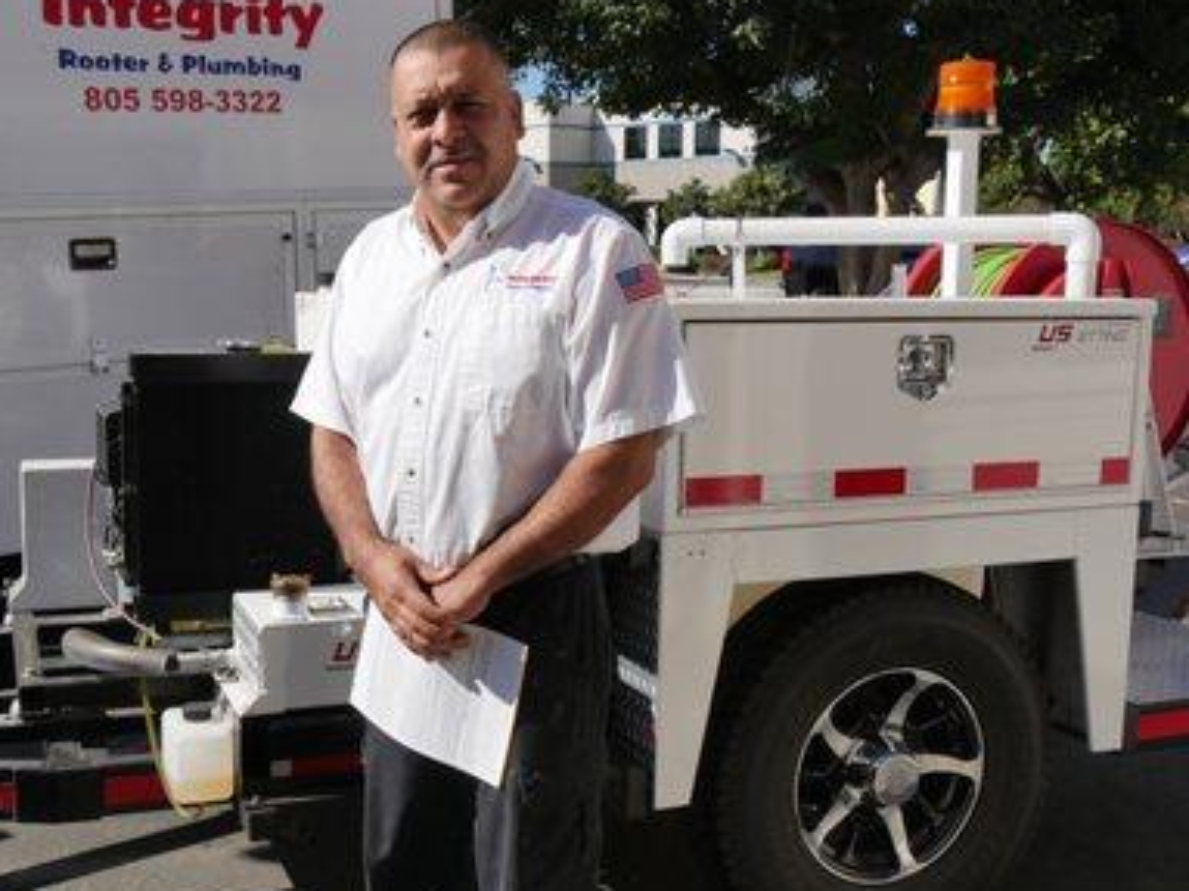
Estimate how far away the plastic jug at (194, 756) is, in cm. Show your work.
Edges: (201, 704), (201, 809)
Real span ≈ 22.6 cm
Span in the image = 809 − 704 = 105 px
Focal length ≈ 1490 px
Distance = focal length × real span ÷ span in the image = 1490 × 22.6 ÷ 105 = 320.7 cm
